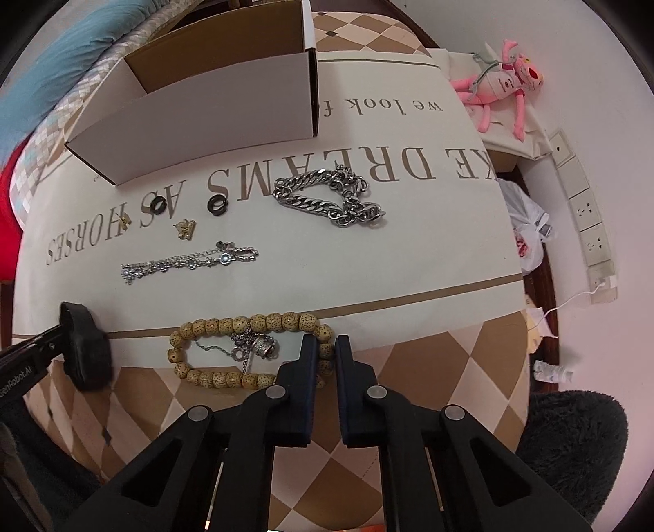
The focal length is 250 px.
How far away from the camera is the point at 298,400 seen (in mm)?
76

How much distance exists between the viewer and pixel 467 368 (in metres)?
0.127

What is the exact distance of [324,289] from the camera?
0.445ft

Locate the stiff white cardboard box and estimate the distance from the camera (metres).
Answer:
(196,119), 0.117 metres

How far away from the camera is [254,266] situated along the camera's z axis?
138 mm

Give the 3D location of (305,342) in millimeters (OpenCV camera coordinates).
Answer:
(-9, 30, 115)

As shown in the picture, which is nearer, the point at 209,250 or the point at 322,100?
the point at 209,250

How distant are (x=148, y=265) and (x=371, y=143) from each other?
0.172m

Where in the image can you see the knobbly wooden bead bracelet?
[249, 352]

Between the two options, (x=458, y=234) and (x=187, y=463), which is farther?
(x=458, y=234)

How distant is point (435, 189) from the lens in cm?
14.8

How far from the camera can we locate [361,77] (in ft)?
0.556

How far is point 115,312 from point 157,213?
0.078 meters

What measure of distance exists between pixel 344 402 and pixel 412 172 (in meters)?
0.143

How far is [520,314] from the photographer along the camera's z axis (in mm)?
133

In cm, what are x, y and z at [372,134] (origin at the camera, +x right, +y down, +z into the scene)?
(3.3, -10.1, 15.5)

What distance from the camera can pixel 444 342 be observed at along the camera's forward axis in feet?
0.428

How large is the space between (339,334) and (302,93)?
13.6 centimetres
